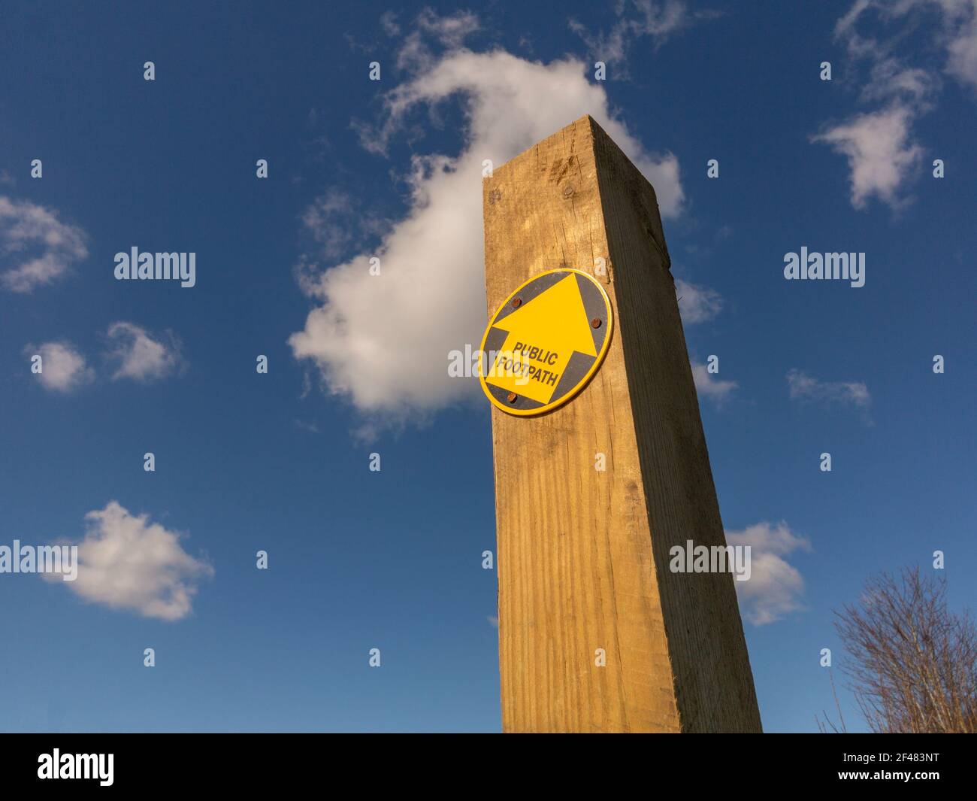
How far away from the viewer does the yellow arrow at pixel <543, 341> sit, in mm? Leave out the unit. 522
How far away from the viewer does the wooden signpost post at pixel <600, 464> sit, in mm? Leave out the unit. 467
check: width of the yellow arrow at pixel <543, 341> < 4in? Yes.
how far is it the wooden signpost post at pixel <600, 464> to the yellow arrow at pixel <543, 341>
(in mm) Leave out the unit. 98
